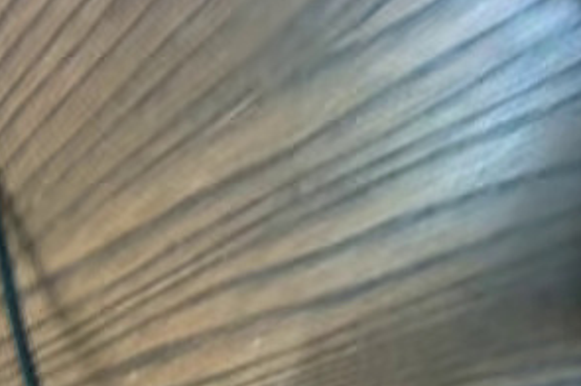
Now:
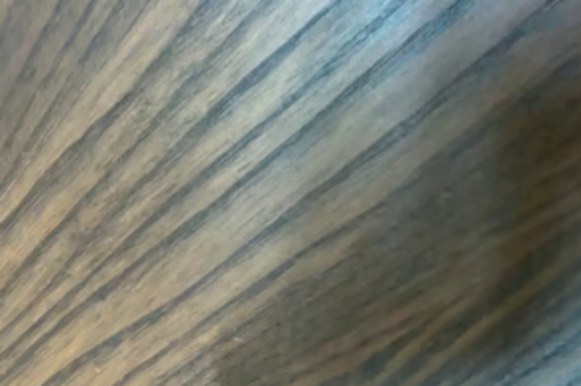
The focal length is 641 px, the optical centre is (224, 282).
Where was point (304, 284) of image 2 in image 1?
out of view
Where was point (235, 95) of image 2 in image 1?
out of view
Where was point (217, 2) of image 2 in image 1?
out of view
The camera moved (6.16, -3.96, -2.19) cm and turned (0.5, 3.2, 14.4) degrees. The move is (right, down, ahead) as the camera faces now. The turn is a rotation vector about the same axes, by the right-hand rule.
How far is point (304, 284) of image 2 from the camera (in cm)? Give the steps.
Match in image 1: out of view, so can't triangulate
Depth ≈ 11.6 cm
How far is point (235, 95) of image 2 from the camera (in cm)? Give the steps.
Match in image 1: out of view, so can't triangulate
Depth ≈ 11.0 cm
